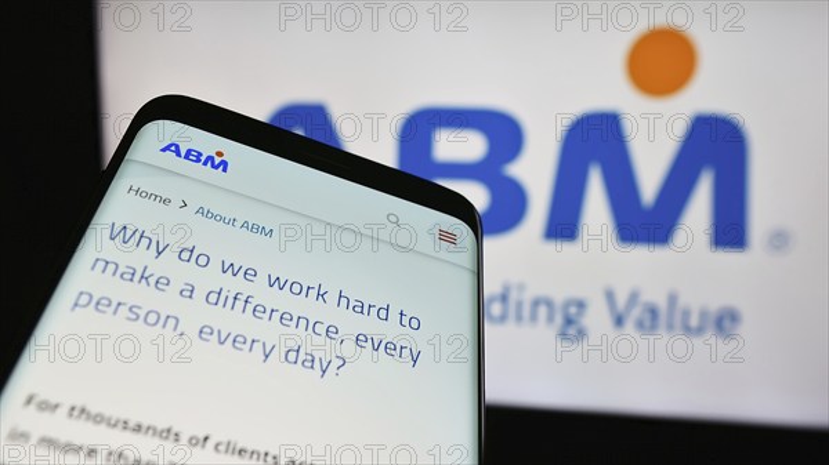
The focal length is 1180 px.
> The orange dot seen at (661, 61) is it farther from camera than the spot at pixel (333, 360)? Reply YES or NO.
YES.
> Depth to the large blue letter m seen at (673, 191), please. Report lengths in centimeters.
54.8 cm.
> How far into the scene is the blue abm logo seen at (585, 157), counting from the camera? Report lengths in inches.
21.6 in.
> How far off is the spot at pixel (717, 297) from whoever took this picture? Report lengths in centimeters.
55.0 cm.
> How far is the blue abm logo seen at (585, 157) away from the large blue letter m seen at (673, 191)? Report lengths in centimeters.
4.4 cm.
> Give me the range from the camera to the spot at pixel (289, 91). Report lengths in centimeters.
55.4 cm.
